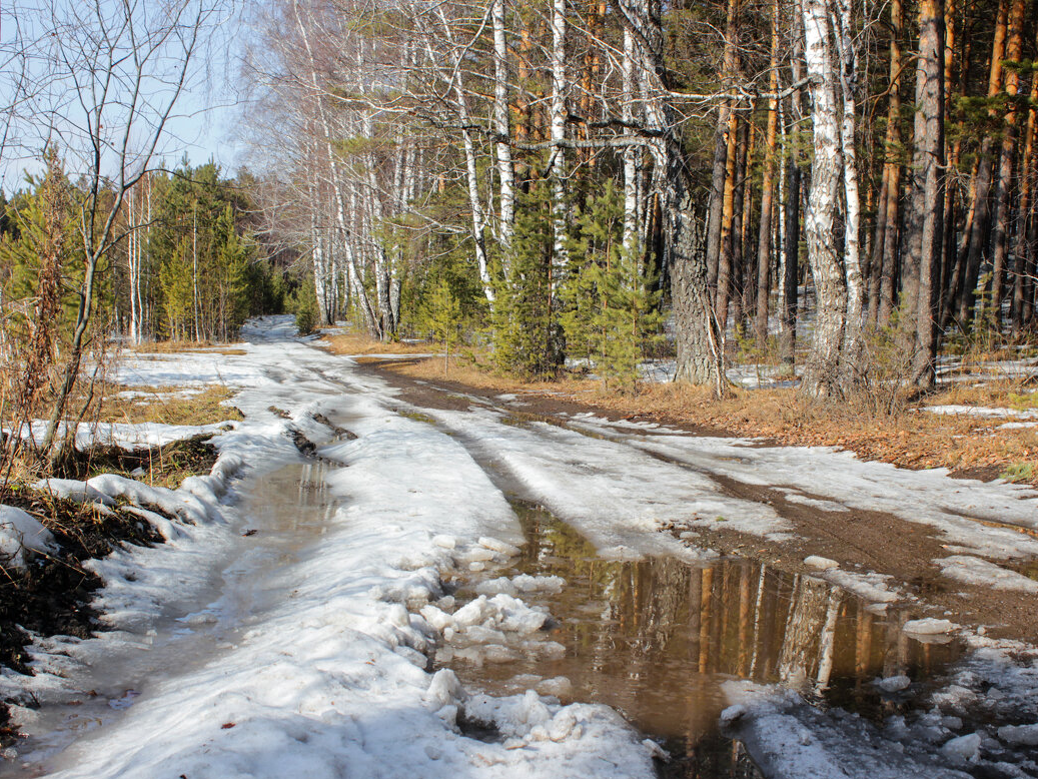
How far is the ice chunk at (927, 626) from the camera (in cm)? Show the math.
Edges: (902, 626), (958, 626)
Physical size ≈ 30.1 cm
Size in the image = 958 − 902 = 56 px
Focal length ≈ 670 px
Distance from the camera = focal length × physical size ÷ size in the image = 670 × 30.1 ÷ 56 = 360.1 cm
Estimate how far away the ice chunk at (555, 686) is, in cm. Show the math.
Edges: (534, 689), (571, 682)
Physical size ≈ 17.3 cm
Size in the image = √((571 − 534)² + (689 − 682)²) = 38 px
Distance from the camera = focal length × physical size ÷ size in the image = 670 × 17.3 ÷ 38 = 305.0 cm
